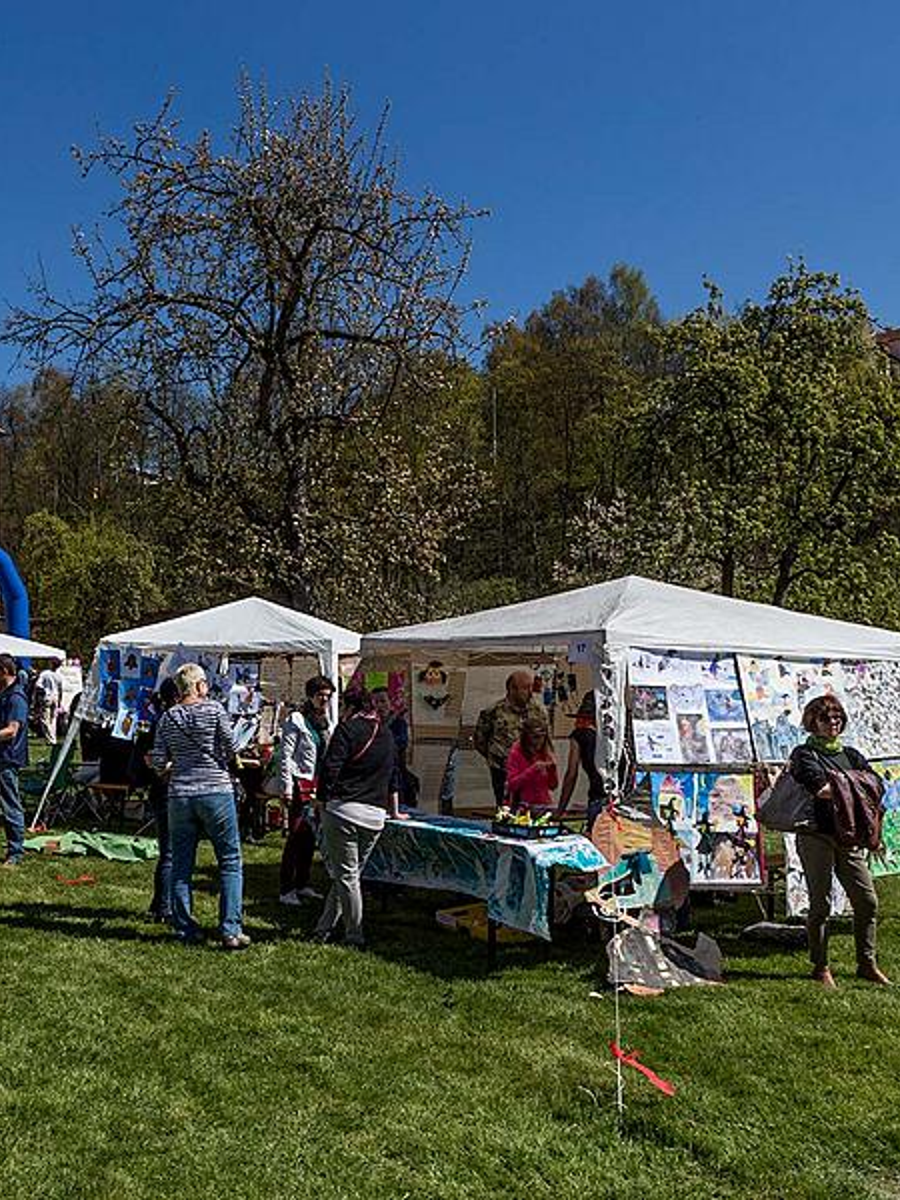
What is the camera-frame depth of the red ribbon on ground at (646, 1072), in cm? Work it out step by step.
Opposite edges: (609, 1047), (675, 1092)
Physical size across the view ~ 38.9 cm
Size in the image = sqrt((675 - 609)**2 + (1092 - 1047)**2) = 80 px
Focal length ~ 1330 px
Distance from the camera = focal length * physical size / size in the image = 1330 * 38.9 / 80 = 646.7 cm
